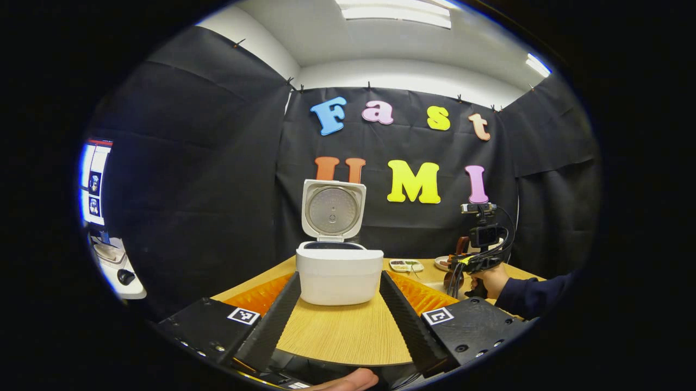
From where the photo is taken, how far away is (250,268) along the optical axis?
816 millimetres

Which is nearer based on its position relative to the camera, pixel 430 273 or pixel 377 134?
pixel 430 273

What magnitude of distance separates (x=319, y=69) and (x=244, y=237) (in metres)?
1.957

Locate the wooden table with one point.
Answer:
[342,331]

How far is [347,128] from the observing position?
3.506 feet

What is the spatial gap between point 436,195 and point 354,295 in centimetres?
84.9

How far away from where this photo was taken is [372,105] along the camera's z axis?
1.056 metres

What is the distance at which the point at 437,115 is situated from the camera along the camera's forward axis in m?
0.987

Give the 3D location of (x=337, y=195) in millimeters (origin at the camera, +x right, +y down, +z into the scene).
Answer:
(-39, -13, 625)

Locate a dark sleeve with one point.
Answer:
(524,293)

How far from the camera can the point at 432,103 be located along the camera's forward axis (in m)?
0.998

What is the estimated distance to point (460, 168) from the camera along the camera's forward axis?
0.951 m

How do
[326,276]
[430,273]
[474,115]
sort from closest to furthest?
[326,276]
[430,273]
[474,115]

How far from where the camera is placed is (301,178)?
3.440 feet

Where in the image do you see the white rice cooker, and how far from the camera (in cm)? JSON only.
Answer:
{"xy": [339, 275], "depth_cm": 36.8}

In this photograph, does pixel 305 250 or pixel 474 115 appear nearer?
pixel 305 250

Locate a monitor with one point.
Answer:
(95, 184)

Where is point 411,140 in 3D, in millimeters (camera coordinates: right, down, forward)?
(409, -432, 1016)

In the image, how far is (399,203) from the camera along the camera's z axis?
995 mm

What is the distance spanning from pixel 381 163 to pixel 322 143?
41.2 centimetres

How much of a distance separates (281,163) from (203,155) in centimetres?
54.1
